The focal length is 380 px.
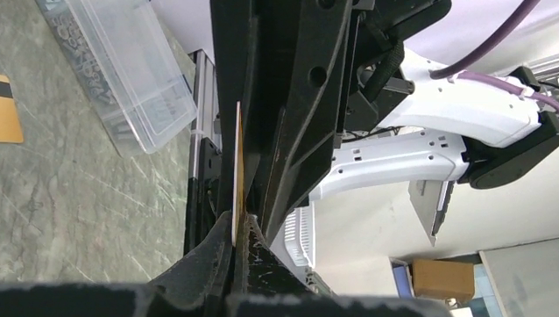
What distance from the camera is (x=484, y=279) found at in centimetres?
249.4

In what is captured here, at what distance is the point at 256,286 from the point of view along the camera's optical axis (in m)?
0.076

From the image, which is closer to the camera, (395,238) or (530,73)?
(530,73)

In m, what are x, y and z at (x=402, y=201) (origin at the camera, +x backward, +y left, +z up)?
(-1.730, -0.551, -0.195)

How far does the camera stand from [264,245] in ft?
0.343

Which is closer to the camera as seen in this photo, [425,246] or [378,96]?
[378,96]

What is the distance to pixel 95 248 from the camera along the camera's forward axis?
0.315m

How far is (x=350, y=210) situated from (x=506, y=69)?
3.307 ft

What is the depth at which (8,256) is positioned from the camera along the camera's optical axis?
241 mm

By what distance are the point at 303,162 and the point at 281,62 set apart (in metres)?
0.055

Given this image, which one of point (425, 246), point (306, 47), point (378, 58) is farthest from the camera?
point (425, 246)

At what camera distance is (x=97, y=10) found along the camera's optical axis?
1.155 feet

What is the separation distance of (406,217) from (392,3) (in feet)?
5.856

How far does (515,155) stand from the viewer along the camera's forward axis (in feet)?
1.404

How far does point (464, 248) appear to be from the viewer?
2.485 metres

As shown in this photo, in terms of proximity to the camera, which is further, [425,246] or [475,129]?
[425,246]

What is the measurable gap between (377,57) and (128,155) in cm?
26.4

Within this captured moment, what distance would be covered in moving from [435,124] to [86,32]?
1.120ft

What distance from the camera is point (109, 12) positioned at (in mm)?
371

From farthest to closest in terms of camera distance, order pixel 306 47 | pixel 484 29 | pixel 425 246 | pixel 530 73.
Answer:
1. pixel 425 246
2. pixel 484 29
3. pixel 530 73
4. pixel 306 47

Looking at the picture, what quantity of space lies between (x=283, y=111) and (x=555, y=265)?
2891 mm

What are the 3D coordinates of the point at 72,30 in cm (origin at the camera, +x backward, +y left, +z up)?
(-34.3, 19.3, 11.9)

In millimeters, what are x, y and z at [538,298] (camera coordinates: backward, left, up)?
(-2355, -1580, -859)
